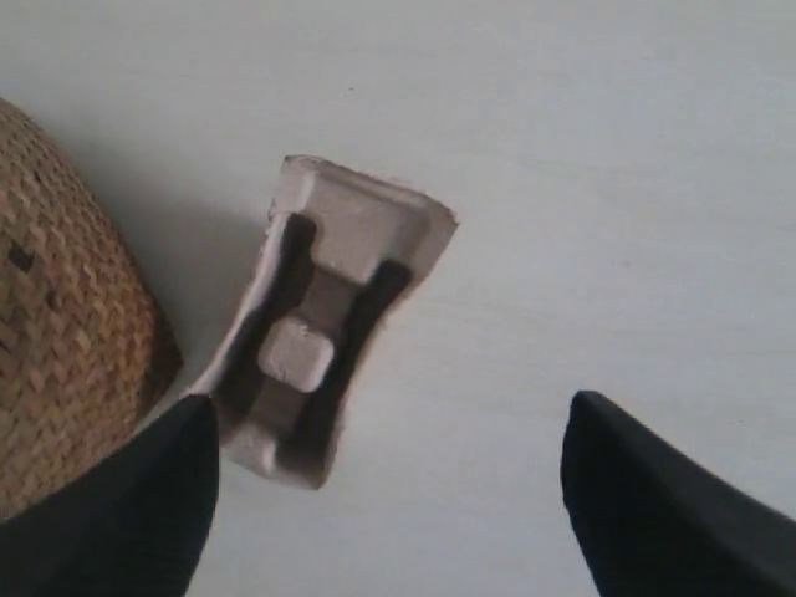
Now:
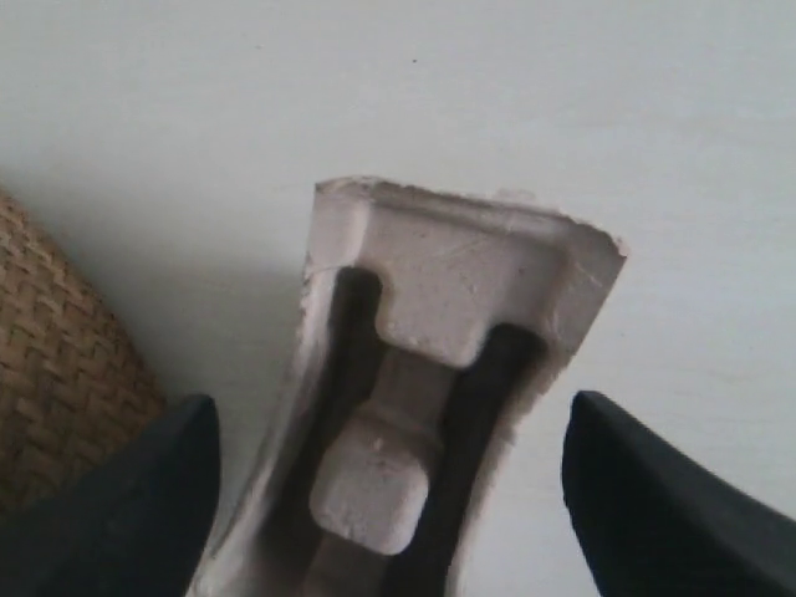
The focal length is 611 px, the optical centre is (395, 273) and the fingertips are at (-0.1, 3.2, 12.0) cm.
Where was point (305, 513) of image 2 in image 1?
[254, 366]
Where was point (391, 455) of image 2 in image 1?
[312, 331]
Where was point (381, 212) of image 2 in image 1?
[321, 180]
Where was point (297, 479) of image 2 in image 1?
[249, 349]
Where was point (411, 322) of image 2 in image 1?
[333, 252]
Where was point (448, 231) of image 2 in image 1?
[361, 198]
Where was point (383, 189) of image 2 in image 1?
[325, 166]
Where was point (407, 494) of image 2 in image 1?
[320, 354]
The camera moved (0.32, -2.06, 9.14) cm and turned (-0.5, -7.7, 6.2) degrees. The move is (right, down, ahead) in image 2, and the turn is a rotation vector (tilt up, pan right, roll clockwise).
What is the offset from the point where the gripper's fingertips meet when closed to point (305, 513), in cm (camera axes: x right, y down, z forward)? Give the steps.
In image 1: (254, 366)
Lens distortion: small
Corrected for the turn = (254, 366) rotated by (0.5, 7.7, -6.2) degrees = (349, 369)
Parallax in y = 369 - 513 = -144 px
Pixels from centre = 369 - 273 = 96 px
Depth = (focal length · move down - pixels from centre · move ahead) / parallax = (611 · (-2.06) - 96 · 9.14) / (-144) = (-1258.66 - 877.44) / (-144) = -2136.1 / (-144) = 14.8 cm
Right of the camera = (x - centre x) · depth / focal length = (305 - 395) · 14.8 / 611 = -2.2 cm
Down from the camera = (y - centre y) · depth / focal length = (513 - 273) · 14.8 / 611 = 5.8 cm
Offset = (right, down, depth) - fingertips = (-2.2, 5.8, 14.8) - (-0.1, 3.2, 12.0) = (-2.1, 2.6, 2.8) cm
Would the fingertips close on that exact spot? no
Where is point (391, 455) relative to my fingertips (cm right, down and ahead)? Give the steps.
In image 1: (312, 331)
Lens distortion: small
Corrected for the turn = (312, 331) rotated by (0.5, 7.7, -6.2) degrees = (401, 329)
Parallax in y = 329 - 455 = -126 px
Pixels from centre = 329 - 273 = 56 px
Depth = (focal length · move down - pixels from centre · move ahead) / parallax = (611 · (-2.06) - 56 · 9.14) / (-126) = (-1258.66 - 511.84) / (-126) = -1770.5 / (-126) = 14.1 cm
Right of the camera = (x - centre x) · depth / focal length = (391 - 395) · 14.1 / 611 = -0.1 cm
Down from the camera = (y - centre y) · depth / focal length = (455 - 273) · 14.1 / 611 = 4.2 cm
Offset = (right, down, depth) - fingertips = (-0.1, 4.2, 14.1) - (-0.1, 3.2, 12.0) = (0.0, 1.0, 2.1) cm
Would the fingertips close on that exact spot? no
